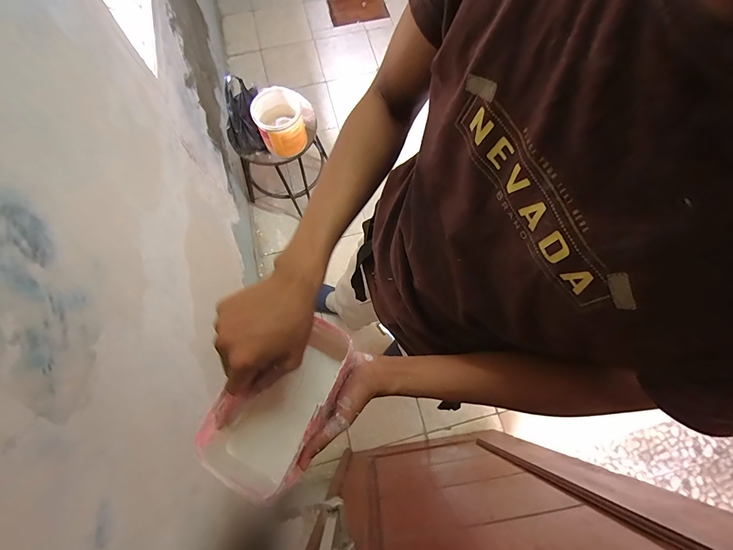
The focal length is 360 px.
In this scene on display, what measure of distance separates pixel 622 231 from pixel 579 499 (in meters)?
0.600

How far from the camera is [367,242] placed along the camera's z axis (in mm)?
570

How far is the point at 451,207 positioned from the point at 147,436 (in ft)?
2.038

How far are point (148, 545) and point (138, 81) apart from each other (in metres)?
0.954

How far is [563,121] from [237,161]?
1599 millimetres

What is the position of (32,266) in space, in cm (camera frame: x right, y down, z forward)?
(-41.3, -1.0, 44.0)

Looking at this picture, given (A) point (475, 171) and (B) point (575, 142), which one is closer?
(B) point (575, 142)

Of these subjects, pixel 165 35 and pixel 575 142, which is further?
pixel 165 35

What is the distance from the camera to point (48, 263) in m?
0.466

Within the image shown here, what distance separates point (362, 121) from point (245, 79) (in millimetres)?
1774

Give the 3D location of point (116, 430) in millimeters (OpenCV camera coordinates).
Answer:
(-367, 228, 525)

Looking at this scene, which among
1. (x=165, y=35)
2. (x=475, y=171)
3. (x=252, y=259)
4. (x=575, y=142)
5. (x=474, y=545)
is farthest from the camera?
(x=252, y=259)

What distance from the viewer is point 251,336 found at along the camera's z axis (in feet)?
1.054

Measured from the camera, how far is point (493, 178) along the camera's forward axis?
0.863ft

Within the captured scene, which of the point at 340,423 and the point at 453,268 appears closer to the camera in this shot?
the point at 453,268

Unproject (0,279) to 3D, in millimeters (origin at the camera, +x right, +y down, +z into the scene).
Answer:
(-407, 4, 396)

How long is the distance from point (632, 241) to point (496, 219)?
9.6cm

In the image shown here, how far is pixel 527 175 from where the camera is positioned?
233 mm

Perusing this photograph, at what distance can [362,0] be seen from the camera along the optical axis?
205.5 cm

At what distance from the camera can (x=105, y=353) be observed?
540mm

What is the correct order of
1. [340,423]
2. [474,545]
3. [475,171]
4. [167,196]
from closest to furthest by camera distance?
[475,171], [340,423], [474,545], [167,196]

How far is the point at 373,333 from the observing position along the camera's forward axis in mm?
1474

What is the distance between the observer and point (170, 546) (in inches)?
22.77
